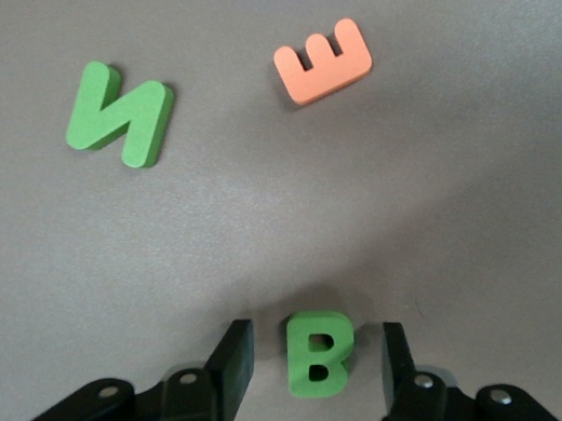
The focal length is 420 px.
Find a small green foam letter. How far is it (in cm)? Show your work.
Location: (103, 117)
Edges: (76, 101), (164, 130)
Size in pixels = sqrt((164 - 76)**2 + (130 - 101)**2) = 93 px
Physical size ~ 3.1 cm
Distance from the camera = focal length * physical size / size in pixels = 420 * 3.1 / 93 = 14.0 cm
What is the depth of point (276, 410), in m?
0.16
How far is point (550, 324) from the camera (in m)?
0.16
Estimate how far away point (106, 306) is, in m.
0.16
